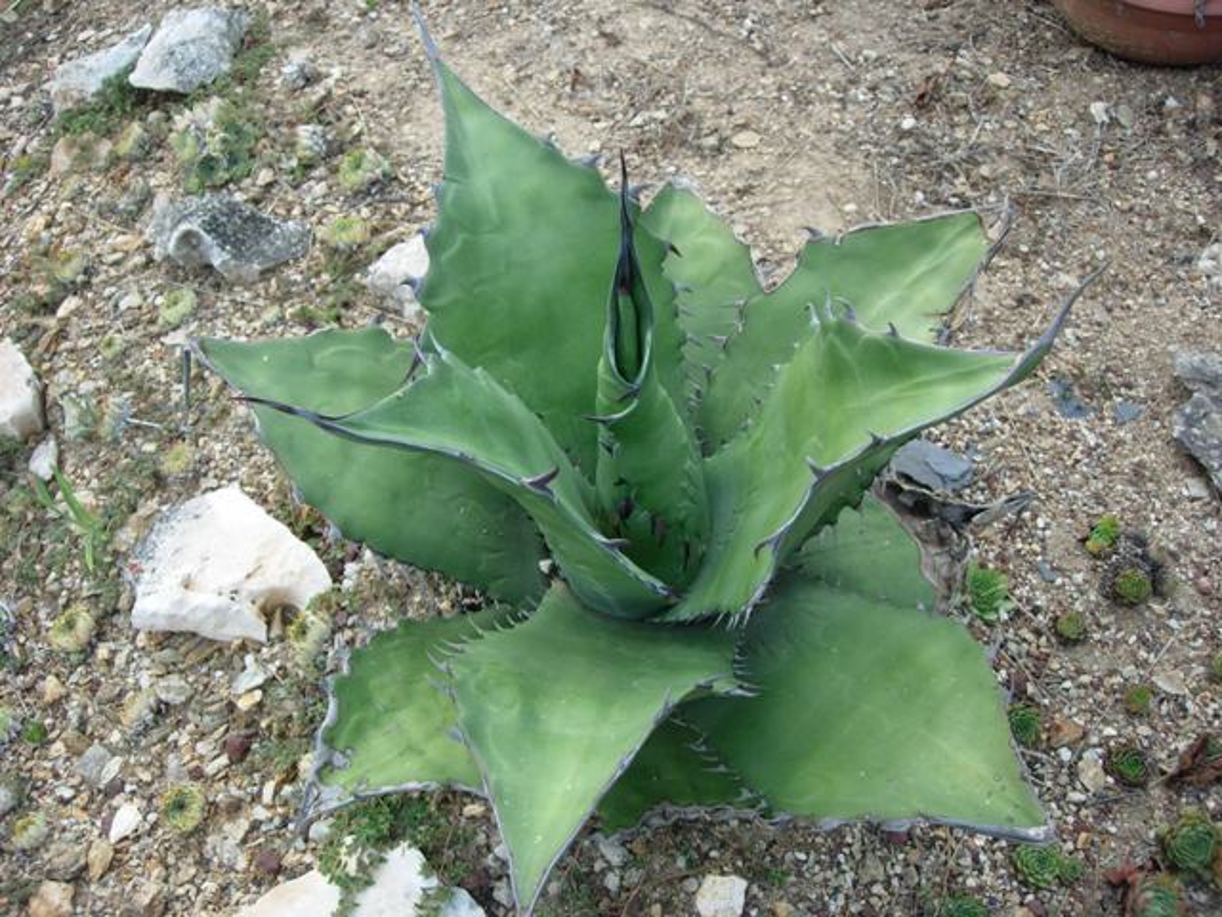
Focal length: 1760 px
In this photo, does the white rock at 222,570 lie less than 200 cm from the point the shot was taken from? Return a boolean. true
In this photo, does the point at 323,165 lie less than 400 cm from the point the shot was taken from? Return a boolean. true
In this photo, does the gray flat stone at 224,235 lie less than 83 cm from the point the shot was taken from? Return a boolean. false
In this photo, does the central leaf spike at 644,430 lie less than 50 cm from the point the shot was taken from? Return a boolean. false
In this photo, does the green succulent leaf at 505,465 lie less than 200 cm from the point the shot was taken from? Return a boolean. true
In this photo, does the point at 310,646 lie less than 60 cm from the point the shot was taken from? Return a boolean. false
